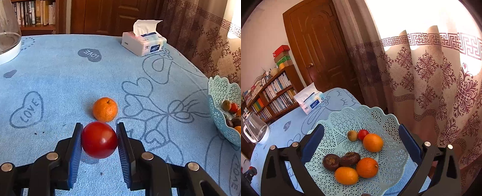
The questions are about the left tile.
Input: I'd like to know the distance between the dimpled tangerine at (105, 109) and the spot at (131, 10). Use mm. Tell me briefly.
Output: 1264 millimeters or so.
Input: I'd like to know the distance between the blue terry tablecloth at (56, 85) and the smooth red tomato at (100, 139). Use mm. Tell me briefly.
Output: 216 millimeters or so.
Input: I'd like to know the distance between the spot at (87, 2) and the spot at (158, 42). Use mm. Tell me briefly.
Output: 1015 millimeters or so.
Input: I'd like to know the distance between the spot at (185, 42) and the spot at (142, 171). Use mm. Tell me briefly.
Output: 1072 millimeters or so.
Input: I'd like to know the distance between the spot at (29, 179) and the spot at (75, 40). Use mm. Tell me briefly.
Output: 459 millimeters or so.
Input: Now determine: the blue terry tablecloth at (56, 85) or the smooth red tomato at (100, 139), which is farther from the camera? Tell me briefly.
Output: The blue terry tablecloth is further.
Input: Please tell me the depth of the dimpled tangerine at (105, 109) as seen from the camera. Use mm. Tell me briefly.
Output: It's 229 millimeters away.
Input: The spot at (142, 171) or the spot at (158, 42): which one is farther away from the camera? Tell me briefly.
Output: The more distant is the spot at (158, 42).
